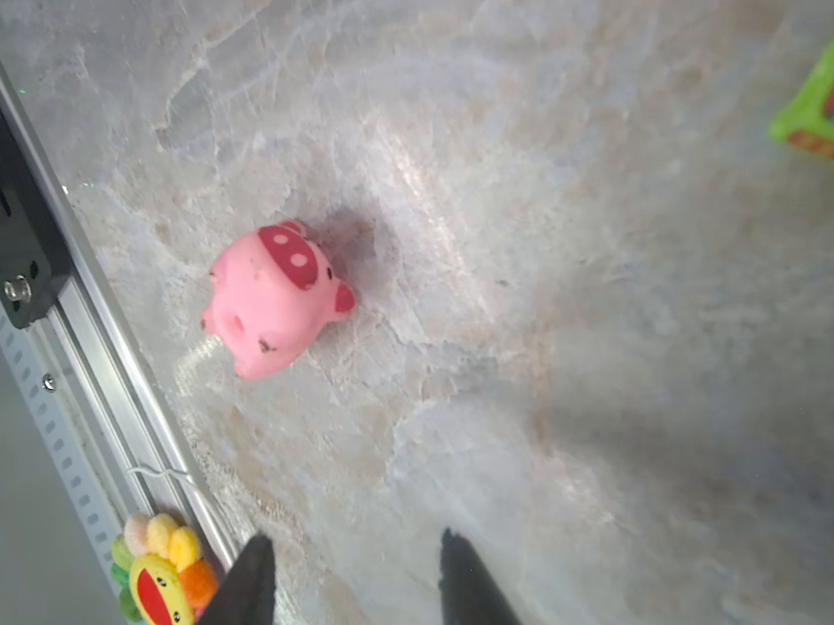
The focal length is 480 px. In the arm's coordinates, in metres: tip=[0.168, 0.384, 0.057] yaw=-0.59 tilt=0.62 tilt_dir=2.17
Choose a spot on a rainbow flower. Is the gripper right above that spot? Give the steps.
Rainbow flower: pixel (159, 591)
Going straight down, the gripper lands at: (441, 451)
Offset right in the image ≈ -0.127 m
Offset up in the image ≈ -0.104 m
Image right, in the arm's axes = (cos(yaw), sin(yaw)) = (cos(-0.59), sin(-0.59)) = (0.831, -0.556)
Image up, in the arm's axes = (-sin(yaw), cos(yaw)) = (0.556, 0.831)
Move = offset right × image right + offset up × image up = -0.127 × (0.831, -0.556) + (-0.104) × (0.556, 0.831) = (-0.163, -0.016) m
Target = tip + move = (0.168, 0.384) + (-0.163, -0.016) = (0.005, 0.368) m
Length of the move = √((-0.163)² + (-0.016)²) = 0.164 m
Lined up (within 0.02 m)? 0.164 ≥ 0.02, so no
